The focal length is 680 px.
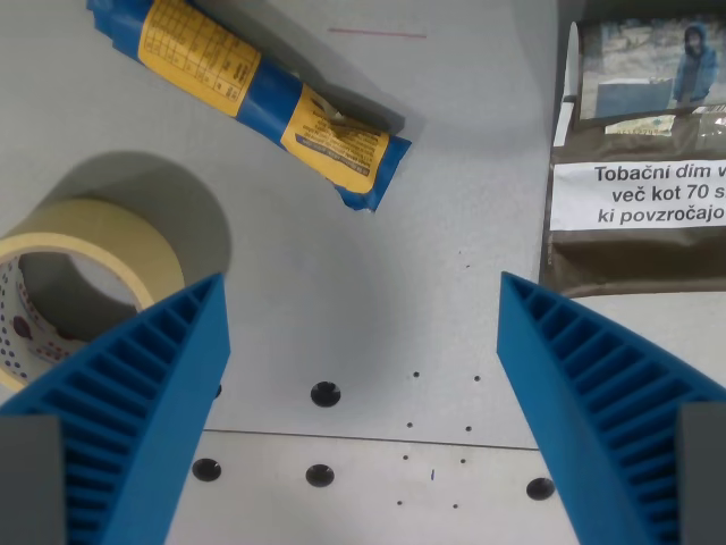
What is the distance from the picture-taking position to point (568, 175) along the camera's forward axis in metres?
0.35

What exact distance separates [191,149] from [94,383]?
0.831 ft

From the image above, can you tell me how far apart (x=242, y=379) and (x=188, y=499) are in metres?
0.10

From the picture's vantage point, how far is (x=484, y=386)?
0.41 metres

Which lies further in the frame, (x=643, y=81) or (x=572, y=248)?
(x=572, y=248)

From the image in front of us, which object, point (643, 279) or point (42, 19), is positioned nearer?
point (42, 19)

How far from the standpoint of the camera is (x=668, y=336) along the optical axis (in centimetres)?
39.3

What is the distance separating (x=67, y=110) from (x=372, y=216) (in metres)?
0.16

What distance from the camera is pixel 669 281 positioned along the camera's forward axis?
37.1 cm

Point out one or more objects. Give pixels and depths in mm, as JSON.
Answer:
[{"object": "blue bag", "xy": [245, 85], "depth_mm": 300}, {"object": "brown tobacco pouch", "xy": [641, 148], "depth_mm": 342}, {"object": "bare grey desk", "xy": [363, 284], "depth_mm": 377}]

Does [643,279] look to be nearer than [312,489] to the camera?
Yes

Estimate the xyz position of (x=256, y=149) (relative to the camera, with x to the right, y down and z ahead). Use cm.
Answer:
(-5.5, -6.5, 34.5)

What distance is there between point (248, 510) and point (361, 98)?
27.1 centimetres

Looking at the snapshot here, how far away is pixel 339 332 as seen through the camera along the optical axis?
390 millimetres

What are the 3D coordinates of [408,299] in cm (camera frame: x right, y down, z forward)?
(2.4, 1.1, 38.2)

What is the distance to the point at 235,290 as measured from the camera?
1.241 ft

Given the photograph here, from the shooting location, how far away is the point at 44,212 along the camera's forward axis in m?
0.34

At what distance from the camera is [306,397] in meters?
0.41
